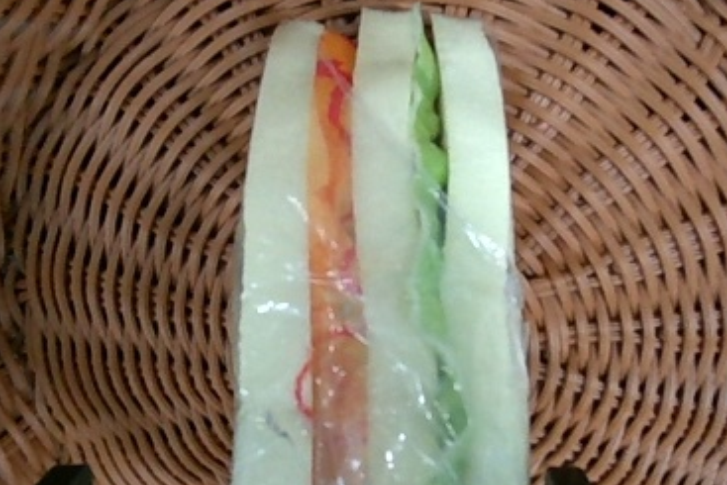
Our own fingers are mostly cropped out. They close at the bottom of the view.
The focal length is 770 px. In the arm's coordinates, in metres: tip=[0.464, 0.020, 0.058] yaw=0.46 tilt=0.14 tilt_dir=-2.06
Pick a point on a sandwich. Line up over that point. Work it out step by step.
Sandwich: at (373, 381)
Spot straight below the gripper: (324, 479)
Gap right in the image ≈ 0.013 m
Gap up in the image ≈ 0.036 m
Image right, in the arm's axes = (cos(yaw), sin(yaw)) = (cos(0.46), sin(0.46)) = (0.896, 0.444)
Image up, in the arm's axes = (-sin(yaw), cos(yaw)) = (-0.444, 0.896)
Move = gap right · image right + gap up · image up = 0.013 · (0.896, 0.444) + 0.036 · (-0.444, 0.896) = (-0.004, 0.038) m
Goal = tip + move = (0.464, 0.020) + (-0.004, 0.038) = (0.460, 0.058) m
Distance to move = √((-0.004)² + 0.038²) = 0.038 m
Lined up already (within 0.02 m)? 0.038 ≥ 0.02, so no
